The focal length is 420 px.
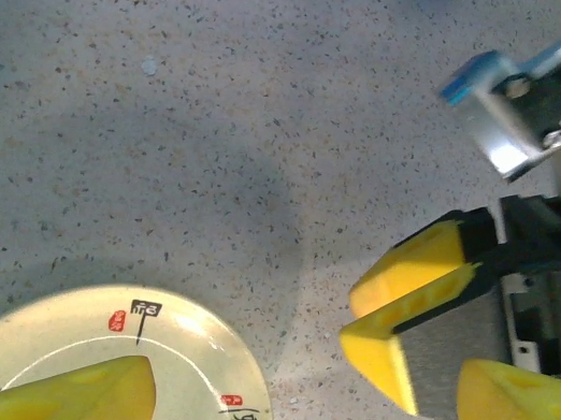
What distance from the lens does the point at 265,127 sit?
0.779ft

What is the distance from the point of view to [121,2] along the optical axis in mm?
209

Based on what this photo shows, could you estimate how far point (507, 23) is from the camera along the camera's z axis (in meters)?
0.350

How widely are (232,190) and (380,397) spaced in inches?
6.24

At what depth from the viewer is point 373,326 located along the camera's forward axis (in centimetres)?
15.7

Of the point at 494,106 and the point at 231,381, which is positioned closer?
the point at 494,106

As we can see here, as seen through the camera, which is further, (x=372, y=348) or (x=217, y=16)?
(x=217, y=16)

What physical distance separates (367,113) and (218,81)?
0.100 meters

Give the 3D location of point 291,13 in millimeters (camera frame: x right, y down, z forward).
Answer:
(7, -117, 253)

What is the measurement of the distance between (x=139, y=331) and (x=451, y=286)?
0.451 ft

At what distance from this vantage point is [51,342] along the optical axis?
17.4 centimetres

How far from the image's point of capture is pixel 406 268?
191 mm

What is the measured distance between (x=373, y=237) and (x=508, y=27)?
0.772 ft

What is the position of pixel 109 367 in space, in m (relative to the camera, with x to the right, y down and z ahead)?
(-0.034, 0.031, 0.083)

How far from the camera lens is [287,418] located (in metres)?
0.226

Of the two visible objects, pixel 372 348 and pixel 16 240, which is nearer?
pixel 372 348

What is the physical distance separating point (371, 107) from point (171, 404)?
20.9cm

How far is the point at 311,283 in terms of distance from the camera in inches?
9.50

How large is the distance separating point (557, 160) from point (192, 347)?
175 millimetres

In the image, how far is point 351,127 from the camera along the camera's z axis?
0.264 meters

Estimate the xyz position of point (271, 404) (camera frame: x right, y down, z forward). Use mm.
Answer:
(-4, 96, 202)

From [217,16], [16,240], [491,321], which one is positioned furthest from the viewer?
[217,16]

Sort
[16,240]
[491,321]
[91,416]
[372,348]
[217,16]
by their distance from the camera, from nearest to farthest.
[91,416], [491,321], [372,348], [16,240], [217,16]
